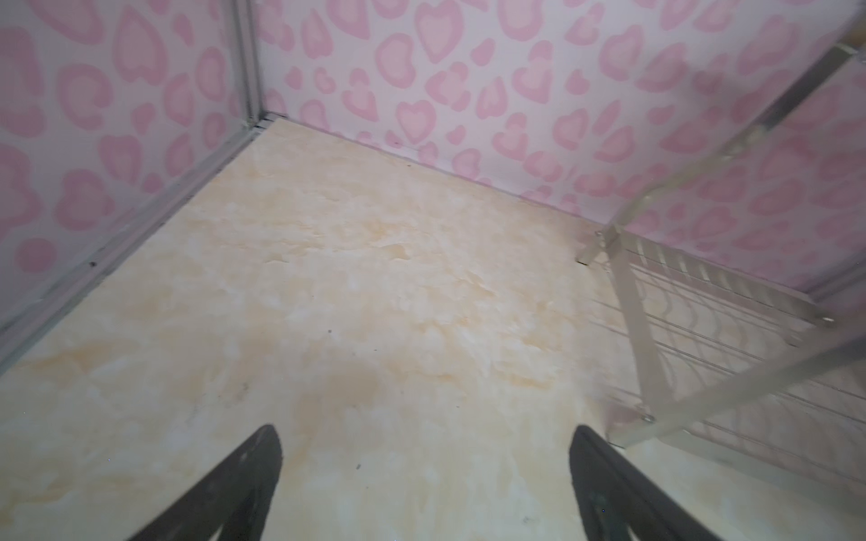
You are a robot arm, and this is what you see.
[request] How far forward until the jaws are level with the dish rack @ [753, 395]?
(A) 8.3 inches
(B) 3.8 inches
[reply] (B)
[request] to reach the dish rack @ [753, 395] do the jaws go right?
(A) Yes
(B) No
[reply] (A)
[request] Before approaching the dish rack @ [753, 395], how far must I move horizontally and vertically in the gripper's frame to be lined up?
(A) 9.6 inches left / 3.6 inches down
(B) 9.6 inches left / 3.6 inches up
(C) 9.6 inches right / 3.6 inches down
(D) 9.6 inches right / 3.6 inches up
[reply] (C)
